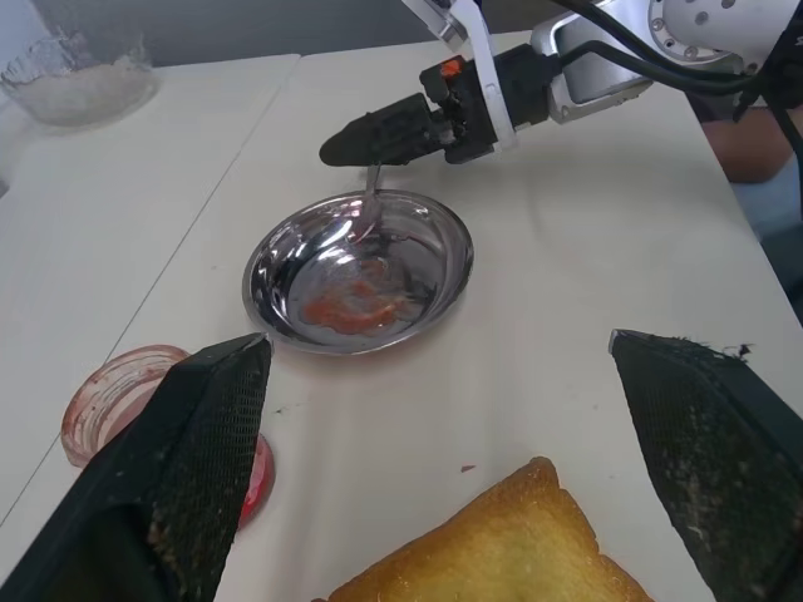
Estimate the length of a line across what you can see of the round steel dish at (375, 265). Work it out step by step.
Actual size ≈ 13.9 cm
Edge pixels: (246, 309), (470, 234)
Apparent size = √((470 − 246)² + (309 − 234)²) = 236 px
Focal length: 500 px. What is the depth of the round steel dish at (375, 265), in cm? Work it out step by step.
Depth = focal length × actual size / apparent size = 500 × 13.9 / 236 = 29.4 cm
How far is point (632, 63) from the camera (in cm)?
25.4
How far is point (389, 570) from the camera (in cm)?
18.6
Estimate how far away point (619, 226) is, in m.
0.32
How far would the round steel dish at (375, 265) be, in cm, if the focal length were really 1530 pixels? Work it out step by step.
Depth = focal length × actual size / apparent size = 1530 × 13.9 / 236 = 90.1 cm
